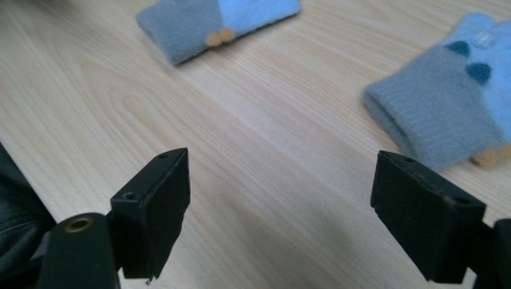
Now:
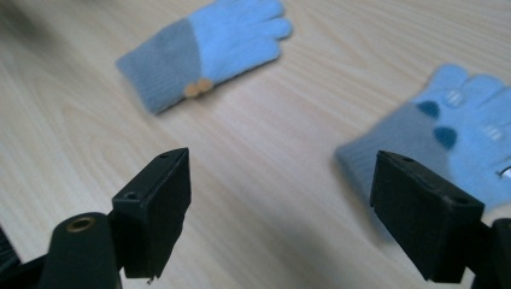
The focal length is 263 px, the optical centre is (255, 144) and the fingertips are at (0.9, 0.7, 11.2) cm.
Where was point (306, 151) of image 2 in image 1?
[333, 94]
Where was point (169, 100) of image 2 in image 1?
[191, 49]
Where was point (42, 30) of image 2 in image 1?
out of view
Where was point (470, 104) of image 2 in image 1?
[500, 45]
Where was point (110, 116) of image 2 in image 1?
[129, 69]
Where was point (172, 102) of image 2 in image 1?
[195, 53]
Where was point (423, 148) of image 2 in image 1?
[455, 85]
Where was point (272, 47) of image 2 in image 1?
[293, 3]
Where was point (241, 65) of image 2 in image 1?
[262, 18]
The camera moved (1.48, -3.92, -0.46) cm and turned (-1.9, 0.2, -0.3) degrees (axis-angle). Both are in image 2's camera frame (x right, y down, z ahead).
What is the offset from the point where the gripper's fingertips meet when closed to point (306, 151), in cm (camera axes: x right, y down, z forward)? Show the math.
Same point in image 1: (333, 94)
Lens distortion: small
Without the rotation = (333, 94) rotated by (1.9, -0.2, 0.3) degrees = (333, 85)
Shift in y = 85 - 151 = -66 px
Pixels from centre = 85 - 144 = -59 px
Depth = (focal length * move down - pixels from centre * move ahead) / shift = (263 * (-3.92) - (-59) * (-0.46)) / (-66) = (-1030.96 - 27.14) / (-66) = -1058.1 / (-66) = 16.0 cm
Right of the camera = (x - centre x) * depth / focal length = (306 - 255) * 16.0 / 263 = 3.1 cm
Down from the camera = (y - centre y) * depth / focal length = (151 - 144) * 16.0 / 263 = 0.4 cm
Offset = (right, down, depth) - fingertips = (3.1, 0.4, 16.0) - (0.9, 0.7, 11.2) = (2.2, -0.3, 4.8) cm
Between the fingers? no
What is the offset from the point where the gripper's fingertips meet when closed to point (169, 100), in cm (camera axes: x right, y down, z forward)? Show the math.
Same point in image 1: (191, 49)
Lens distortion: small
Without the rotation = (191, 49) rotated by (1.9, -0.2, 0.3) degrees = (190, 39)
Shift in y = 39 - 100 = -61 px
Pixels from centre = 39 - 144 = -105 px
Depth = (focal length * move down - pixels from centre * move ahead) / shift = (263 * (-3.92) - (-105) * (-0.46)) / (-61) = (-1030.96 - 48.3) / (-61) = -1079.26 / (-61) = 17.7 cm
Right of the camera = (x - centre x) * depth / focal length = (169 - 255) * 17.7 / 263 = -5.8 cm
Down from the camera = (y - centre y) * depth / focal length = (100 - 144) * 17.7 / 263 = -3.0 cm
Offset = (right, down, depth) - fingertips = (-5.8, -3.0, 17.7) - (0.9, 0.7, 11.2) = (-6.7, -3.7, 6.5) cm
Between the fingers? no
